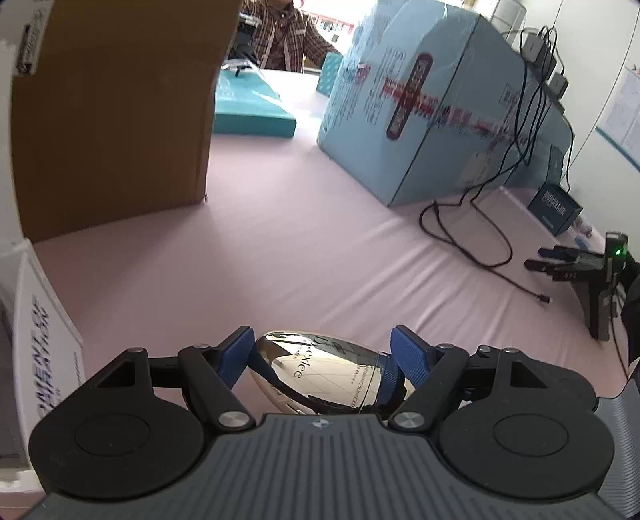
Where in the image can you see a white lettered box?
[43, 340]

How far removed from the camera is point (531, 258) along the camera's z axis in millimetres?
410

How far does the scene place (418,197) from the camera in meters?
0.41

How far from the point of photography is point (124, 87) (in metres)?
0.15

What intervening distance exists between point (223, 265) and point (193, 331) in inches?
2.62

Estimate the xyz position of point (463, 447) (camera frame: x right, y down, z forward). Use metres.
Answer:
(0.029, 0.039, 0.048)

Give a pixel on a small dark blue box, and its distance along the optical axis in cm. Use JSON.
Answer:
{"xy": [553, 208], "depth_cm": 58.1}

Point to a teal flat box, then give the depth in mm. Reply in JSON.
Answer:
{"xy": [248, 112], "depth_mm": 406}

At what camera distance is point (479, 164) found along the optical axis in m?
0.47

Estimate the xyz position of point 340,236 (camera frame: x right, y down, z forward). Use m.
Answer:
(0.019, -0.025, 0.311)

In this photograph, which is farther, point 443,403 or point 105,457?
point 443,403

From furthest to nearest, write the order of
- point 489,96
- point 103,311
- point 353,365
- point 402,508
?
point 489,96 → point 103,311 → point 353,365 → point 402,508

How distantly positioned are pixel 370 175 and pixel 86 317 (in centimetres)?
36.0

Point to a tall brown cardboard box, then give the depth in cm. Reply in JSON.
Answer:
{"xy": [112, 112], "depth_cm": 15.6}

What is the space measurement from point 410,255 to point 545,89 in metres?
0.56

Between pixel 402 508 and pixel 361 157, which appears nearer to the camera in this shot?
pixel 402 508

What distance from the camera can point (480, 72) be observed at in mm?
272

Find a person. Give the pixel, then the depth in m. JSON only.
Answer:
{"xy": [279, 36], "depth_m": 0.952}

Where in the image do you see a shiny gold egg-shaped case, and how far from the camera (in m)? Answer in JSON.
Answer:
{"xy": [320, 372], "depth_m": 0.132}

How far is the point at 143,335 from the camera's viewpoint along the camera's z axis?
175 mm

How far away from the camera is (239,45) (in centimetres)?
54.6

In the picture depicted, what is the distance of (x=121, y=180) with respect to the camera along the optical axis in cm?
20.4

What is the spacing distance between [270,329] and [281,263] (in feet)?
0.22
